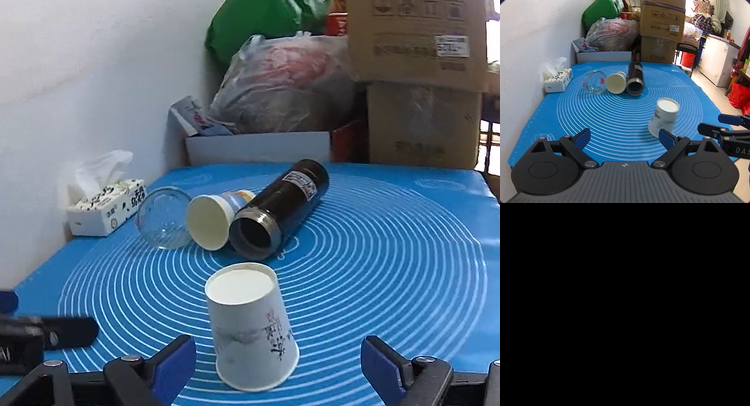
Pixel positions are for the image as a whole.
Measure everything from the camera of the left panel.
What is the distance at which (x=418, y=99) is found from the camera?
26.39 inches

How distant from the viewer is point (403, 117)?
70.4cm

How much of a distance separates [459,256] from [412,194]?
0.657ft

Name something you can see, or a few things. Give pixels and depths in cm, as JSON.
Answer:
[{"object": "blue mat", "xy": [405, 259], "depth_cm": 38.1}, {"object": "white paper cup", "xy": [251, 329], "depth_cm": 23.2}]

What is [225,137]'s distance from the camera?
0.83m

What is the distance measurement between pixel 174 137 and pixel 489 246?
29.31 inches

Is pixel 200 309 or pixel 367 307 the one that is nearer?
pixel 367 307

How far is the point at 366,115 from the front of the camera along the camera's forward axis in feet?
2.85

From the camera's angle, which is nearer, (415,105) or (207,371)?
(207,371)

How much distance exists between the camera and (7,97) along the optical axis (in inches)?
18.01

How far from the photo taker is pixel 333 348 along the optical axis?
0.27m

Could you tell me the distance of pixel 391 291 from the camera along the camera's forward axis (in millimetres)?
332

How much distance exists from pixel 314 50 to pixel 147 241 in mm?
600

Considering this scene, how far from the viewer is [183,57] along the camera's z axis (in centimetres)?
90.1

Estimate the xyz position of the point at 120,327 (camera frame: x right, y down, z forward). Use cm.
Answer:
(-13.9, 12.6, 34.1)

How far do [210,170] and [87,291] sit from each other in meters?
0.45

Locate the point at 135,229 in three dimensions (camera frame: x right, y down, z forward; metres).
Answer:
(-0.188, 0.040, 0.568)

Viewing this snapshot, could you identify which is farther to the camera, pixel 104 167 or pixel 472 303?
pixel 104 167
